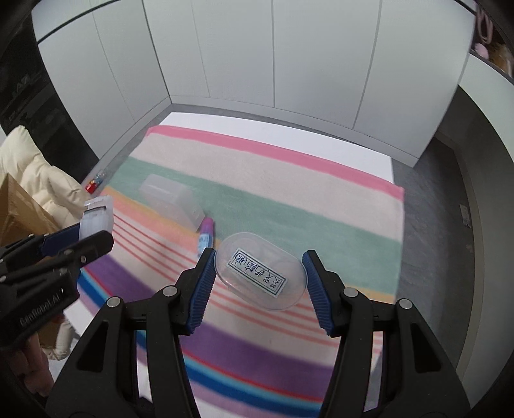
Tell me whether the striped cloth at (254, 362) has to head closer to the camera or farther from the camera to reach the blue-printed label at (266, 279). Closer
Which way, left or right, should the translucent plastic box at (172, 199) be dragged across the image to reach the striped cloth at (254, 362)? Right
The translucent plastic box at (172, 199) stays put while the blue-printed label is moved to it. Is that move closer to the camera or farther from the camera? Farther
